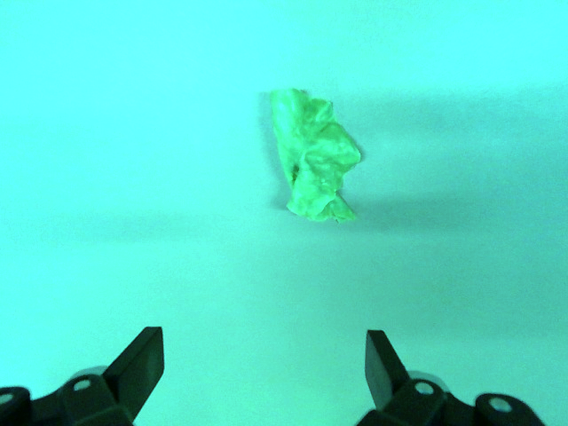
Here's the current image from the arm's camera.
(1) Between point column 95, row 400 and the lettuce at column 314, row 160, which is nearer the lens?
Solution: The nearer one is point column 95, row 400.
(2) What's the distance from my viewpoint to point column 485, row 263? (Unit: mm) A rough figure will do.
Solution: It's about 370 millimeters away.
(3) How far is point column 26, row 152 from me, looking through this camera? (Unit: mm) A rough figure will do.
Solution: Depth: 351 millimeters.
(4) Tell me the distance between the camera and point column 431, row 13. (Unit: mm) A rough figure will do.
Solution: Depth: 290 millimeters.
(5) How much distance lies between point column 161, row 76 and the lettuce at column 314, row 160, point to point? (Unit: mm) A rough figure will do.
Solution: 163 millimeters or so.
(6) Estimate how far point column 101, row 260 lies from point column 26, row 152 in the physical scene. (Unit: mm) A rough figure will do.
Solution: Best guess: 136 millimeters.
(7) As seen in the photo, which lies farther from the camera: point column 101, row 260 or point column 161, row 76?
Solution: Point column 101, row 260 lies farther out.
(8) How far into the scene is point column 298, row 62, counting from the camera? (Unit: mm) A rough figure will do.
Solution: Looks like 310 millimeters.
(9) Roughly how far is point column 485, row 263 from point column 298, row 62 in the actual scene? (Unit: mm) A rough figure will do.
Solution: Just about 285 millimeters.
